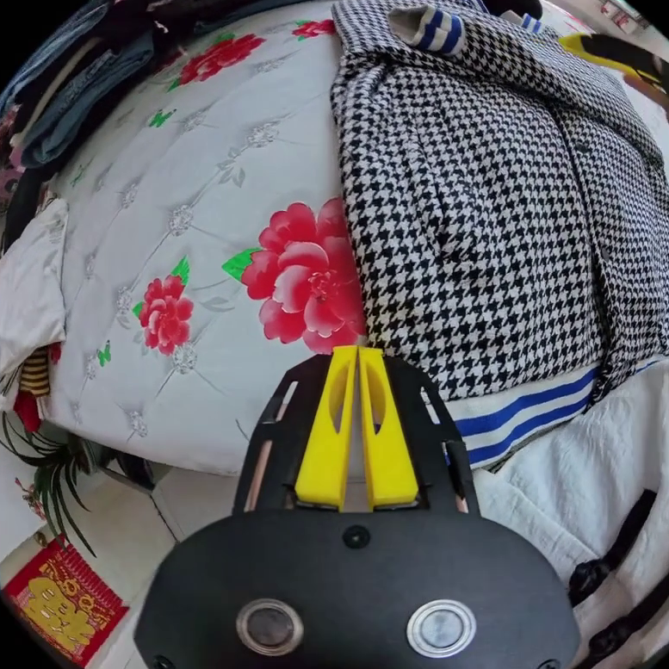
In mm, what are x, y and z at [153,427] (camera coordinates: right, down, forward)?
(-283, 135, 302)

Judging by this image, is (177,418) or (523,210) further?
(177,418)

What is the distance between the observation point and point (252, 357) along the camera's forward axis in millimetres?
277

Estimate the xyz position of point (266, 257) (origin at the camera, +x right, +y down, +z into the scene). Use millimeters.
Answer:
(-80, -89, 271)

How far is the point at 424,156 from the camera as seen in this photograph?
21.4 centimetres

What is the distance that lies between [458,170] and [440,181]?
0.093 feet

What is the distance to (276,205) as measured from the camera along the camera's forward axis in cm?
26.6

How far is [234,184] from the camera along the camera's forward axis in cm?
27.1

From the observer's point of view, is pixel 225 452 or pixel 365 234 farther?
pixel 225 452

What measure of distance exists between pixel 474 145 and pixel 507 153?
0.127 ft

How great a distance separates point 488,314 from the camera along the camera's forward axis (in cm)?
19.6

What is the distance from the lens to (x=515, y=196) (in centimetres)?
18.7

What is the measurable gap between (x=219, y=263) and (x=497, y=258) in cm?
30.9

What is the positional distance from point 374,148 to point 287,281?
0.172 metres

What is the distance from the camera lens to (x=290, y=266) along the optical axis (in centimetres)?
26.8

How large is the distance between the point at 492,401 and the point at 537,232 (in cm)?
18.6

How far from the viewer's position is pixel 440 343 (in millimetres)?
205

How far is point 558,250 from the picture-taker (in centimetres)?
18.4

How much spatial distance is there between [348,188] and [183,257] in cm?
23.0

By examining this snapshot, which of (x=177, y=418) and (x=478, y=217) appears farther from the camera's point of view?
(x=177, y=418)

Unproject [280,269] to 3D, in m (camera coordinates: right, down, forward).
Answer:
(-0.062, -0.074, 0.270)
